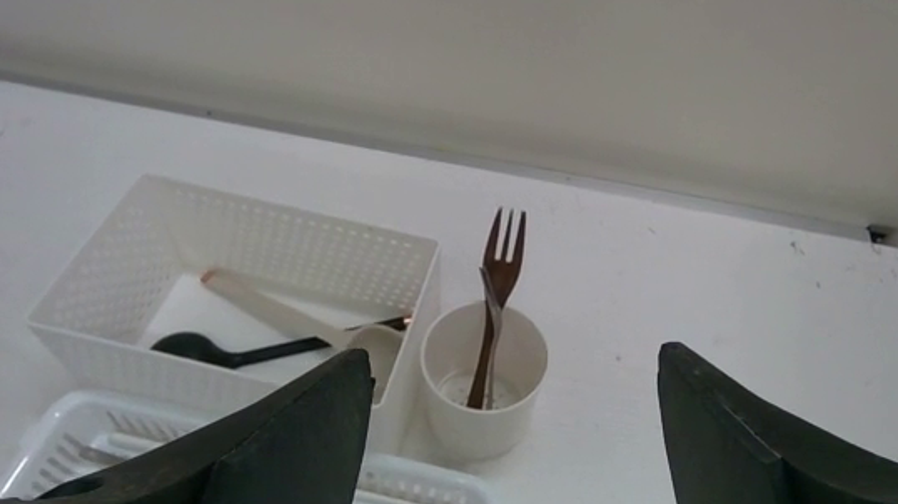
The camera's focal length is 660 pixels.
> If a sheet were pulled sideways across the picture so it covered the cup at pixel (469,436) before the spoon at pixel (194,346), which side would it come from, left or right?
right
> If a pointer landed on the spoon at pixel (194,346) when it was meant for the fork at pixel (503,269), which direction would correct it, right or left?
right
